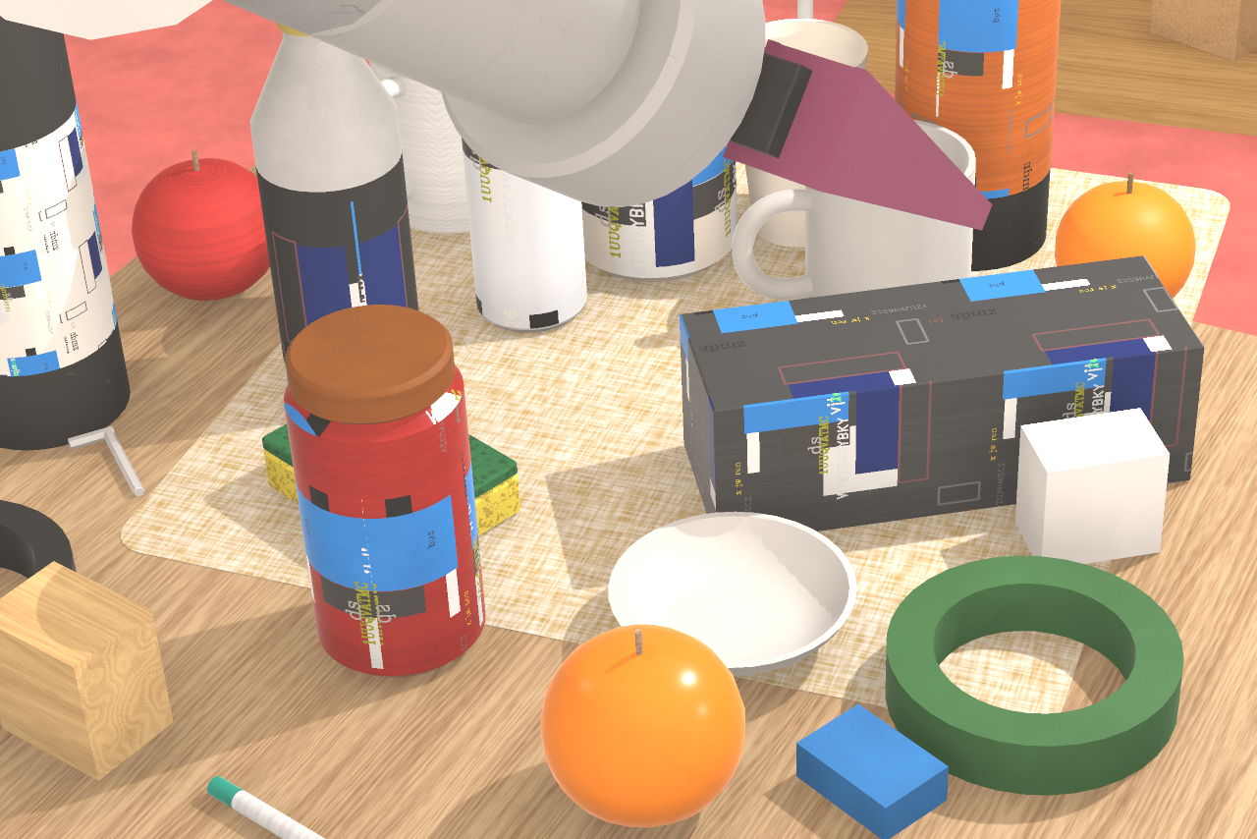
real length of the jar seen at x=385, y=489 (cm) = 14.6
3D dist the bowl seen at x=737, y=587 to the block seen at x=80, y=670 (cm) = 26.6
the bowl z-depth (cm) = 101.8
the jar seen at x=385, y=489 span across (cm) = 6.6
